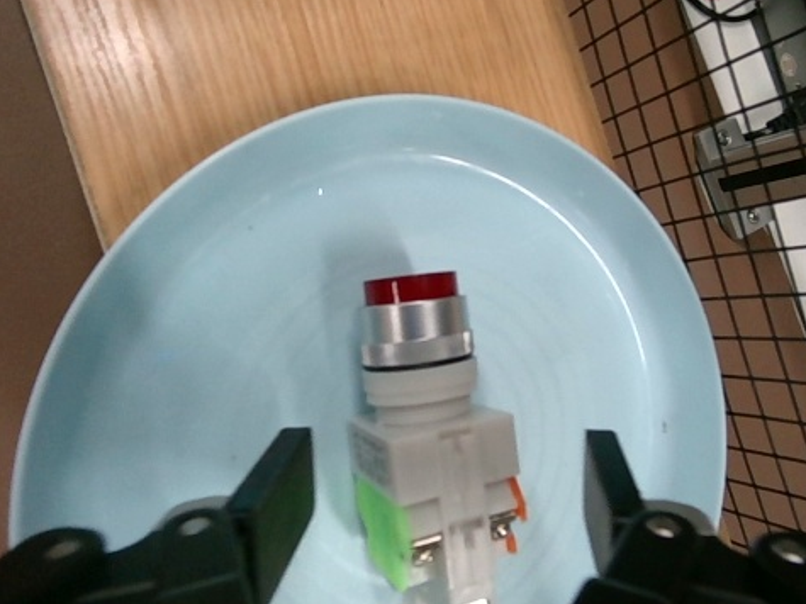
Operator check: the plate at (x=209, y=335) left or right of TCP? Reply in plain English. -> Relative to my fingers, the plate at (x=209, y=335) is on my left.
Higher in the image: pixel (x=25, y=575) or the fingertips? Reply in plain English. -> In the image, the fingertips appear higher than pixel (x=25, y=575).
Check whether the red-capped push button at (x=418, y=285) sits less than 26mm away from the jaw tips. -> nope
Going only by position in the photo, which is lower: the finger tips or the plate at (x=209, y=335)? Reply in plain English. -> In the photo, the finger tips appear lower than the plate at (x=209, y=335).
